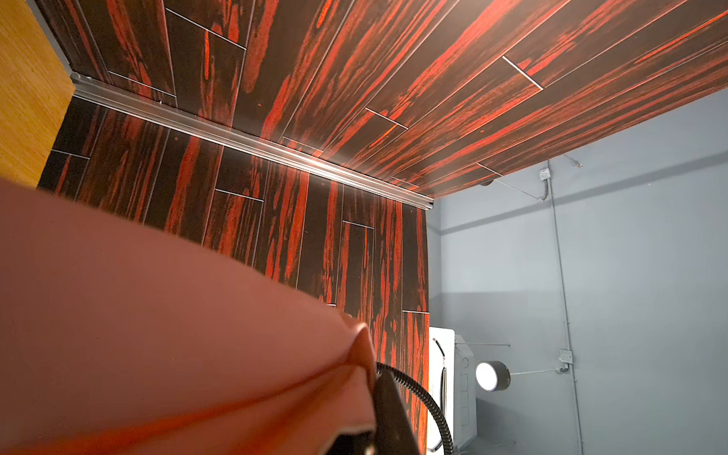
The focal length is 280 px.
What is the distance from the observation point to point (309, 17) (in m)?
0.395

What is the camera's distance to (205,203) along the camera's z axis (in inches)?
25.57

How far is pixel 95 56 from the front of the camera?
51.2cm

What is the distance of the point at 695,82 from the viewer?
432 mm

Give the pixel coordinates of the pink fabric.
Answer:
(151, 328)

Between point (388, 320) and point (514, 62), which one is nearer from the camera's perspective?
point (514, 62)

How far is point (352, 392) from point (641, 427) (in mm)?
2857

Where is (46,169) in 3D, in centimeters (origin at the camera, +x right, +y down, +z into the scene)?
(-59.0, -10.0, 53.0)

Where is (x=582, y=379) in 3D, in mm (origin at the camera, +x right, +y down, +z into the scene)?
(1717, 1117, 2166)

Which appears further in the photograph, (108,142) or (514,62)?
(108,142)

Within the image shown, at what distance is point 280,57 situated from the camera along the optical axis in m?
0.465

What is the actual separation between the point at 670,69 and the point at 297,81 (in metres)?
0.592

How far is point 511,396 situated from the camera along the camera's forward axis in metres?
2.580

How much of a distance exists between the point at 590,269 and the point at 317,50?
2686 millimetres

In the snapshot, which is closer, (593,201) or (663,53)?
(663,53)

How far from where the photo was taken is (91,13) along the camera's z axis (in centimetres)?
43.0

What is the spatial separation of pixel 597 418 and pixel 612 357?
1.462ft

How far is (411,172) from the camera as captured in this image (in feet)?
2.661
